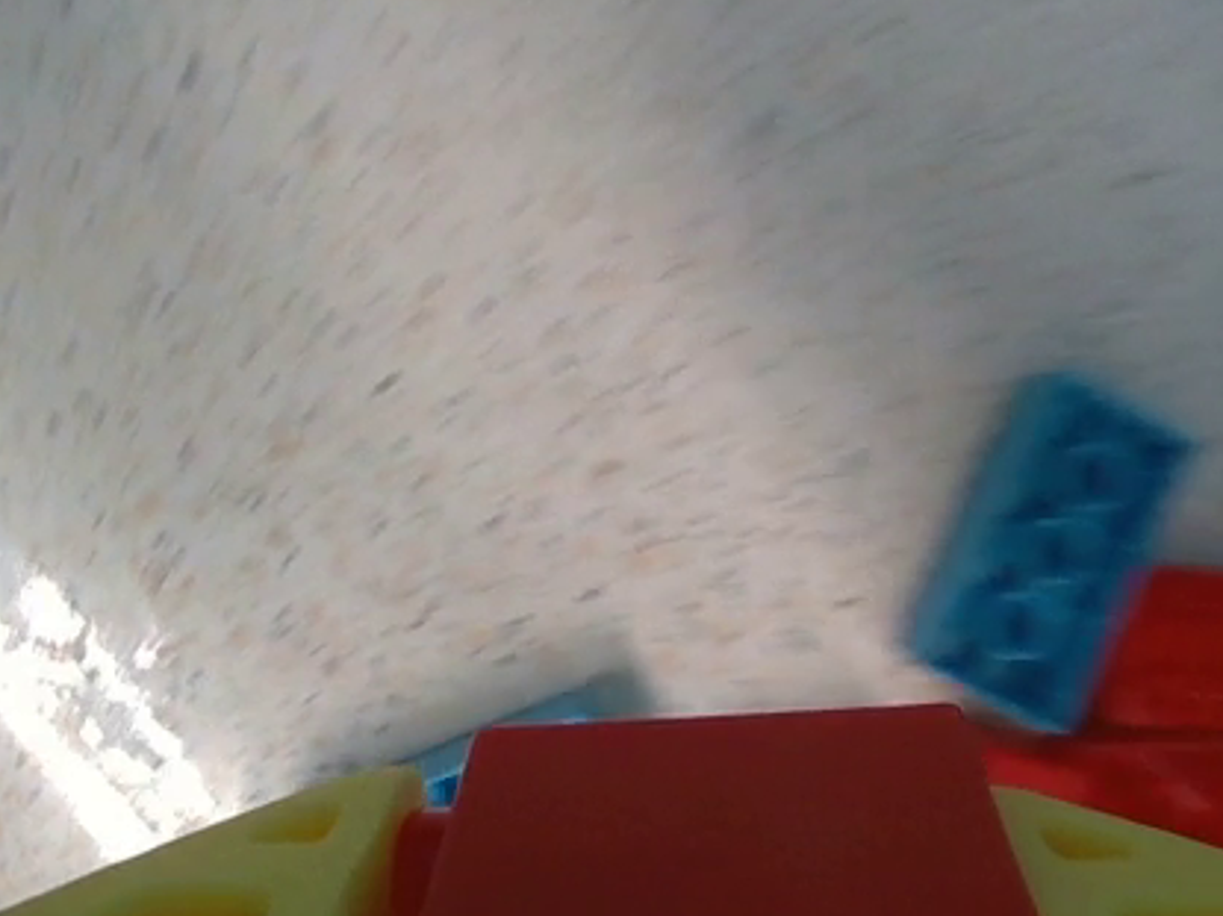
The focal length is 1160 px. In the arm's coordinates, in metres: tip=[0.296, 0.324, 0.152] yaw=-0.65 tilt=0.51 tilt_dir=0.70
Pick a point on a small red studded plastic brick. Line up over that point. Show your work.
Small red studded plastic brick: pixel (726, 902)
Spot straight below the gripper: (702, 840)
Offset right in the picture ~ -0.002 m
Offset up in the picture ~ 0.004 m
Picture right, in the arm's axes = (cos(yaw), sin(yaw)) = (cos(-0.65), sin(-0.65)) = (0.796, -0.605)
Picture up, in the arm's axes = (-sin(yaw), cos(yaw)) = (0.605, 0.796)
Move = offset right * picture right + offset up * picture up = -0.002 * (0.796, -0.605) + 0.004 * (0.605, 0.796) = (0.001, 0.004) m
New position = tip + move = (0.296, 0.324) + (0.001, 0.004) = (0.297, 0.328) m
Distance to move = sqrt(0.001**2 + 0.004**2) = 0.004 m
Already lined up (within 0.02 m)? 0.004 < 0.02, so yes
